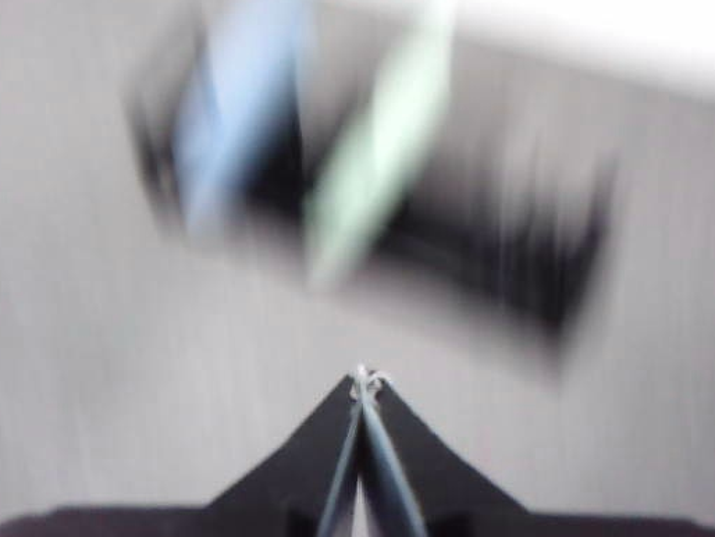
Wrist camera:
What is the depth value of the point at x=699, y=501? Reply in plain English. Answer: The point at x=699, y=501 is at a depth of 45 cm.
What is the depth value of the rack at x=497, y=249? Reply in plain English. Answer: The rack at x=497, y=249 is at a depth of 55 cm.
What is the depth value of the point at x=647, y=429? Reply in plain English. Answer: The point at x=647, y=429 is at a depth of 48 cm.
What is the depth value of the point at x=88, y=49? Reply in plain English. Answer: The point at x=88, y=49 is at a depth of 72 cm.
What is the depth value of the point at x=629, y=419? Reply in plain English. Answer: The point at x=629, y=419 is at a depth of 48 cm.
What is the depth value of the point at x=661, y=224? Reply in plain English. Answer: The point at x=661, y=224 is at a depth of 59 cm.
